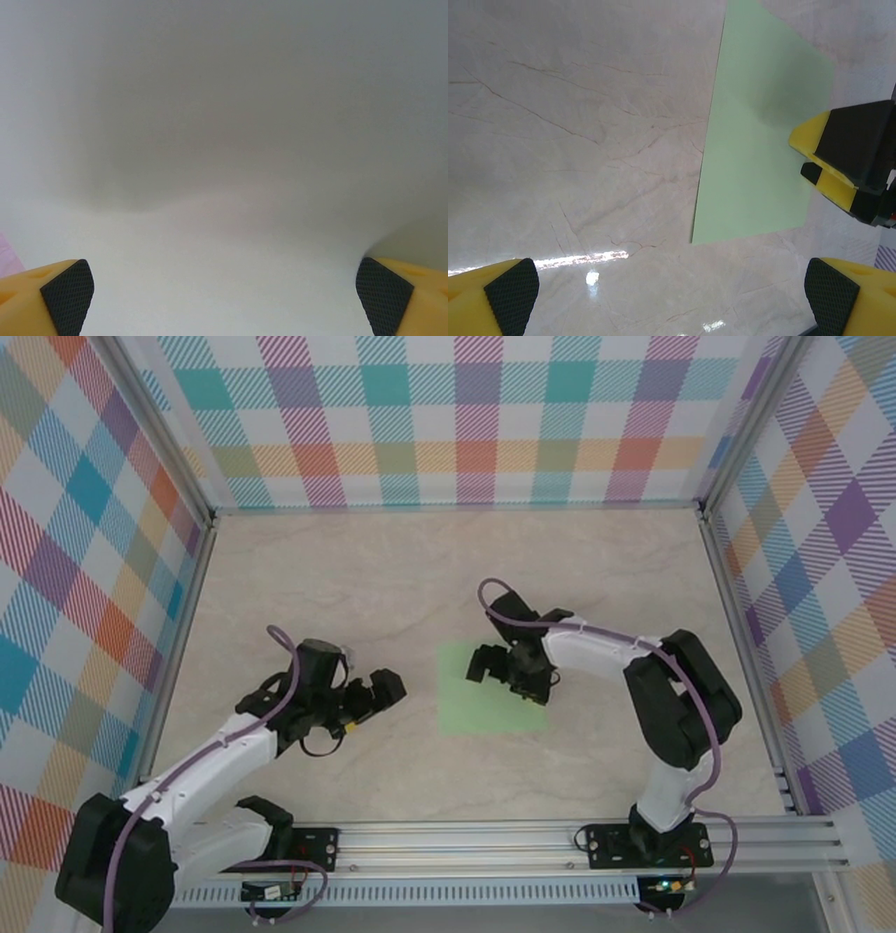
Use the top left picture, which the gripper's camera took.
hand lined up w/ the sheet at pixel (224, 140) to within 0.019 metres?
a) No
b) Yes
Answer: a
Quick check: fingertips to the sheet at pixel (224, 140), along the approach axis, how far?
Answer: 1.5 centimetres
